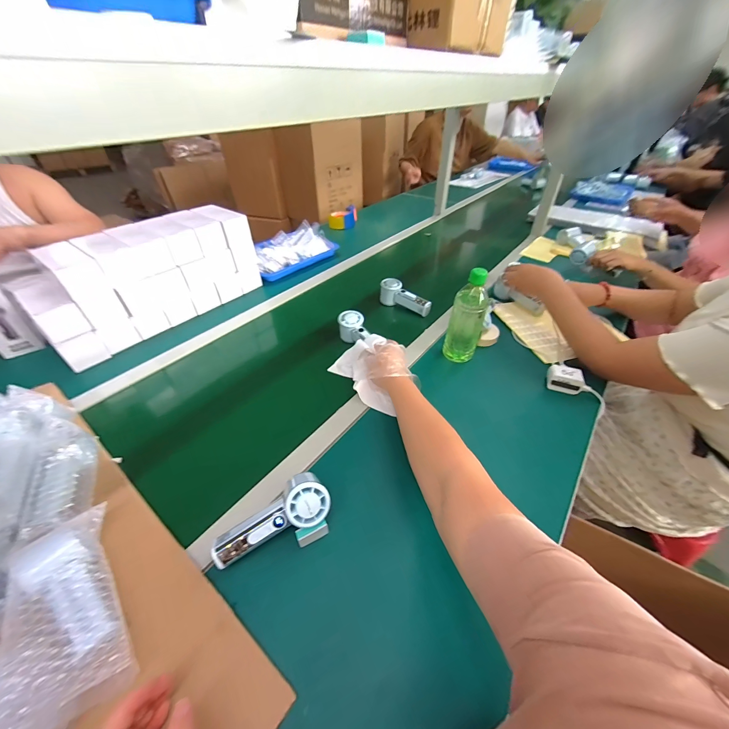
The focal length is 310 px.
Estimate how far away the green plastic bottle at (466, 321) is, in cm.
65.6
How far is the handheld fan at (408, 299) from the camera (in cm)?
84.4
